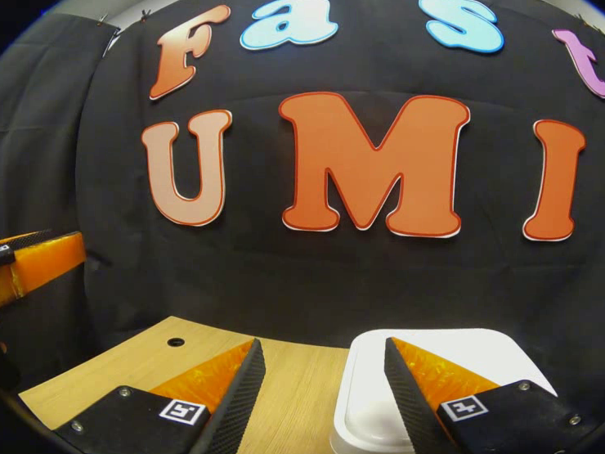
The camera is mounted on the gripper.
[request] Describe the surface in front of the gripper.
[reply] It is a light wood-grain tabletop with a dark backdrop behind it.
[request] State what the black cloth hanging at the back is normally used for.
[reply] Serving as a backdrop
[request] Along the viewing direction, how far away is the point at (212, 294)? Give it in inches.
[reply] 25.1
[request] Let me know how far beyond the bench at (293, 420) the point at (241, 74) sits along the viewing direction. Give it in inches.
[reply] 3.5
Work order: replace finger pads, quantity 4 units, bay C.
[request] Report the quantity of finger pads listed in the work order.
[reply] The work order lists 4 units.
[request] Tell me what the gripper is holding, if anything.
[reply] The gripper isn't holding anything; its fingers are apart and empty.
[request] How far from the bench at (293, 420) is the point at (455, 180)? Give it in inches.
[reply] 22.6
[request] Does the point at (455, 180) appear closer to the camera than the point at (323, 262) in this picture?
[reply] yes
